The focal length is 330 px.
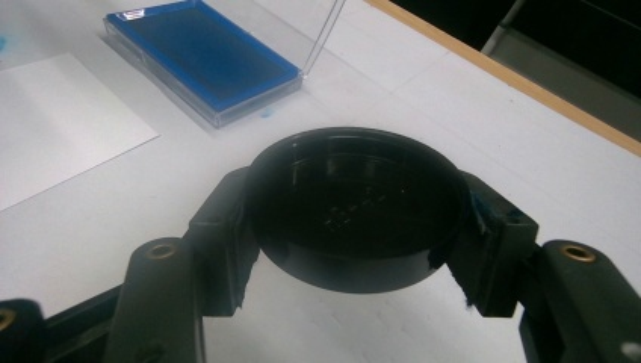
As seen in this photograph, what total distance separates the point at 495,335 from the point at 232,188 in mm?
167

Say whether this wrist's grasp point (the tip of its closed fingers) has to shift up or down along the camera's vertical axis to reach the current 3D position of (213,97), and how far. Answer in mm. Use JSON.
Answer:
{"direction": "up", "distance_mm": 63}

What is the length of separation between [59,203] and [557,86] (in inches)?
67.55

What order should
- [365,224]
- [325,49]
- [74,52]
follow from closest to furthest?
[365,224]
[74,52]
[325,49]

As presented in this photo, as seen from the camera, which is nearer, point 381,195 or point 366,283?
point 366,283

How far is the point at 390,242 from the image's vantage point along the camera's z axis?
94 millimetres

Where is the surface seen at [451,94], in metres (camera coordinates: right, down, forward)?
(0.132, -0.087, 0.329)

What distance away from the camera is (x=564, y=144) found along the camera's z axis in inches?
12.51

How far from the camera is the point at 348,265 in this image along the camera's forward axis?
2.98 inches

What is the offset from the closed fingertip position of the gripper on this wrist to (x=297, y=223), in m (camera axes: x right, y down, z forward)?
(-0.016, 0.006, -0.010)

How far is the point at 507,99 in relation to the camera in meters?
0.349

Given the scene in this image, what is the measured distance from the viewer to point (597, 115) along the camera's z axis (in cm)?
134.0

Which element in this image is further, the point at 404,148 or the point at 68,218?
the point at 68,218

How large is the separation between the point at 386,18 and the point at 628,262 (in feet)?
1.131

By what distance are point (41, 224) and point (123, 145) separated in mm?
60

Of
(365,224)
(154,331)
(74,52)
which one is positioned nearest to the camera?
(154,331)

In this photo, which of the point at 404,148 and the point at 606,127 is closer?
the point at 404,148

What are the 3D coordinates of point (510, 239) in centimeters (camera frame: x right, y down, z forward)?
(4.2, 1.3, 7.2)

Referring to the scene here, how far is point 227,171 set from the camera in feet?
0.669

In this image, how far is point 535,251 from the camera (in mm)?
72

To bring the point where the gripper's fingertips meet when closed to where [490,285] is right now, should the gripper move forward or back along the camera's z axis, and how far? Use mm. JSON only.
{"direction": "back", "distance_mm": 36}

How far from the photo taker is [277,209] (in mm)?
111

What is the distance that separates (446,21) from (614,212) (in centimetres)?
158.8

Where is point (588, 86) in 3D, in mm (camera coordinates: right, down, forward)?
(1083, -380, 1314)

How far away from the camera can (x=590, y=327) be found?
0.050 m

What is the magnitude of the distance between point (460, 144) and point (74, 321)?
280 millimetres

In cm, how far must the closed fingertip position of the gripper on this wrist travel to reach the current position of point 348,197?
0.7
